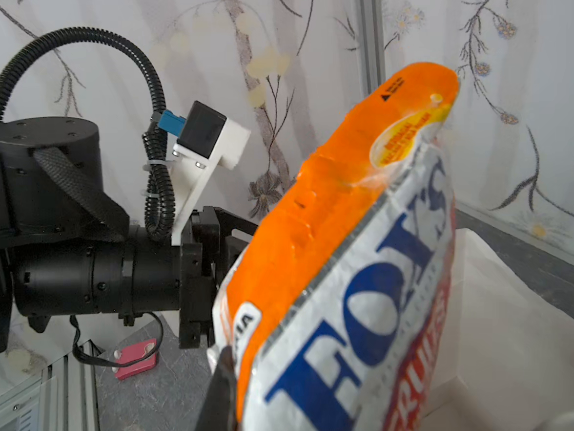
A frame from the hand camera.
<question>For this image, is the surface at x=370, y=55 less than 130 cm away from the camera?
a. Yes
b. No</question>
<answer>a.</answer>
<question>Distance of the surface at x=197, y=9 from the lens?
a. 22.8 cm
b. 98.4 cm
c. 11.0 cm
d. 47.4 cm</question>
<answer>d.</answer>
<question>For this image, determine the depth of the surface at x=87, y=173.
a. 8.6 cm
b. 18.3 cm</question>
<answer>b.</answer>
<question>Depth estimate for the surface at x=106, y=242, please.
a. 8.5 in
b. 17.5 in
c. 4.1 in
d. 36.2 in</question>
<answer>a.</answer>
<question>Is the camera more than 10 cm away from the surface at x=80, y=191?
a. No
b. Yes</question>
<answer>b.</answer>
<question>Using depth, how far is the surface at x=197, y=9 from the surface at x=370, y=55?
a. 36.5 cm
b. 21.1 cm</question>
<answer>a.</answer>
